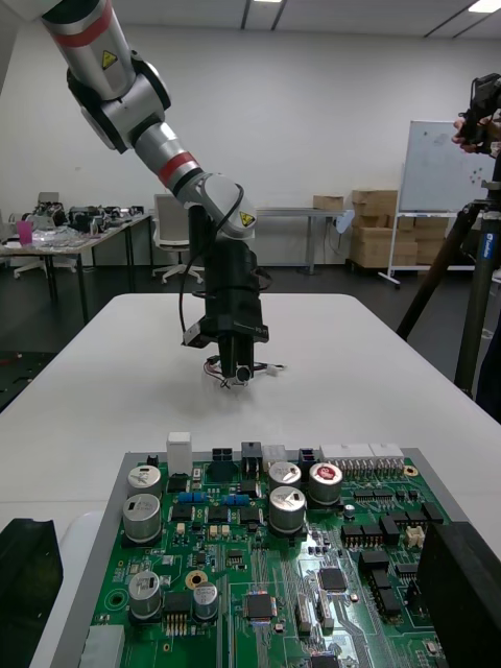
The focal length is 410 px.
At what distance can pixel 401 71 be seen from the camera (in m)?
4.494

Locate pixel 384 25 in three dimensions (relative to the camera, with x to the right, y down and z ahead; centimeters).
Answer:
(144.7, -320.4, 419.3)

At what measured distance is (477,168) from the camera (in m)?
4.118

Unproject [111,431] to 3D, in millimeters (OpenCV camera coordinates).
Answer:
(-178, 129, 547)

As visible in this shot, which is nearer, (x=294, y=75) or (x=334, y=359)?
(x=334, y=359)

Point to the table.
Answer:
(343, 355)

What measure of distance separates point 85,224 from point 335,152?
314.3 centimetres

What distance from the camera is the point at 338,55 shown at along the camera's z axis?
4.410m

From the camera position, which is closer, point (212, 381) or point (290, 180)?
point (212, 381)

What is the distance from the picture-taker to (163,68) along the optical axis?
4360 mm

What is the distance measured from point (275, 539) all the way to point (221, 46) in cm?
520.9

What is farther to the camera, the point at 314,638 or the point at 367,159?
the point at 367,159

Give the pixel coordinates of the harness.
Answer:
(215, 370)

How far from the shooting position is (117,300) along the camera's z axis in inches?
46.24

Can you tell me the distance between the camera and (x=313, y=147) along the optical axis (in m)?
4.693

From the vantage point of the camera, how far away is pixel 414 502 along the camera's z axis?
0.223 meters

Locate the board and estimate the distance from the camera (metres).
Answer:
(270, 543), 0.198 metres

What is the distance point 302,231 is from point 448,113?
2.098 meters

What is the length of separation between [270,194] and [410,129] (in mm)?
1613

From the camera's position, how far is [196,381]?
27.20 inches
